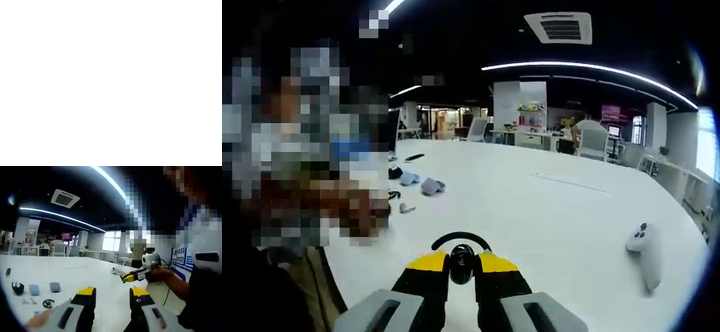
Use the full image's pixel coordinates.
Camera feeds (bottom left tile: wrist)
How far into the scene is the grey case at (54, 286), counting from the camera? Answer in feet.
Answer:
0.7
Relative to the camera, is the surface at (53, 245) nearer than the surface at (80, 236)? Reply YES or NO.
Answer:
YES
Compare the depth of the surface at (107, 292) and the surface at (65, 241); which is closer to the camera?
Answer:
surface at (107, 292)
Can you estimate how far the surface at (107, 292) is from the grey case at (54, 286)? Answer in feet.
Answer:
0.8
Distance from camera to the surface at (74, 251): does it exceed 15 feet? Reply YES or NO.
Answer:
NO
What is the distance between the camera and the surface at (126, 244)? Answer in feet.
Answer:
15.8
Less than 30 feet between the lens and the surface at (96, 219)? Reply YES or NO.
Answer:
YES
